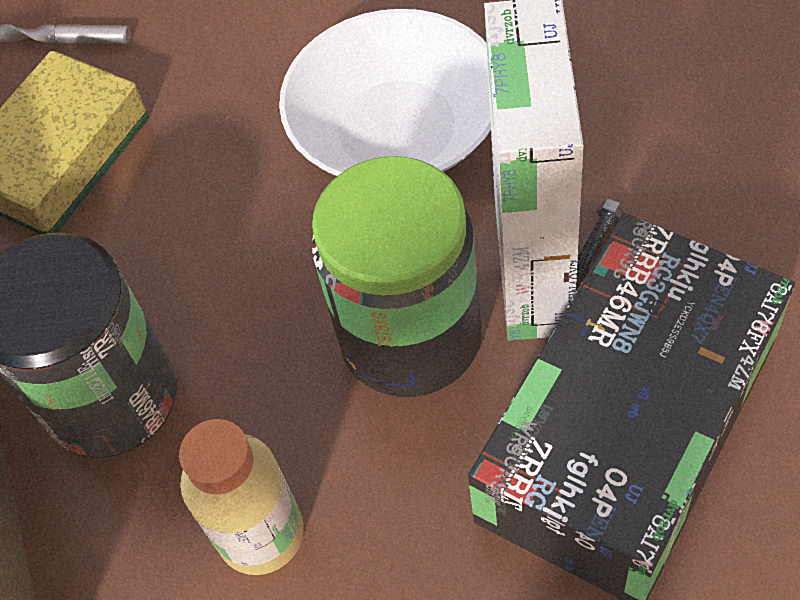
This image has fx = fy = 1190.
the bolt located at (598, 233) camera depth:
661mm
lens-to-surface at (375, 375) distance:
612mm
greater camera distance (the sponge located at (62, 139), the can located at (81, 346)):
The sponge
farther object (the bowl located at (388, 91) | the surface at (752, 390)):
The bowl located at (388, 91)
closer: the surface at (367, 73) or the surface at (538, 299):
The surface at (538, 299)
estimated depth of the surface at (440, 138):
714mm
